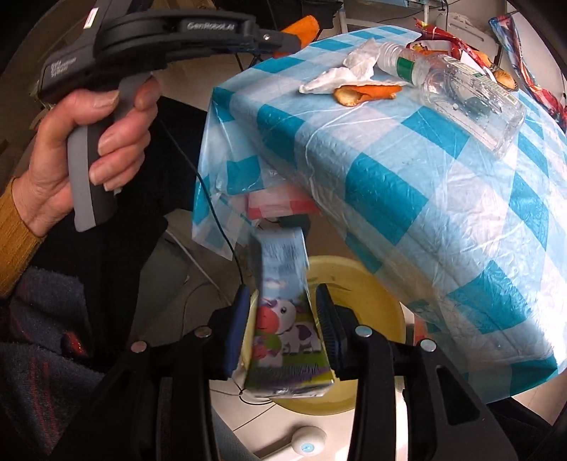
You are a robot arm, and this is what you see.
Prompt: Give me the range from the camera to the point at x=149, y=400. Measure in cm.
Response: Approximately 4cm.

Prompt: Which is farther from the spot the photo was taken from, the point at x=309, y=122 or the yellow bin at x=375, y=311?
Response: The yellow bin at x=375, y=311.

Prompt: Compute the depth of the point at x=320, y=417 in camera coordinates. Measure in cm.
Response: Approximately 38cm.

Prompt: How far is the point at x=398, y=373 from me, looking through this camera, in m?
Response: Approximately 0.06m.

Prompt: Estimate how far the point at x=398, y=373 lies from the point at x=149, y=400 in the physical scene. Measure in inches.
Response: Approximately 4in.

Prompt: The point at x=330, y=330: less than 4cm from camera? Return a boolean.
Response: False

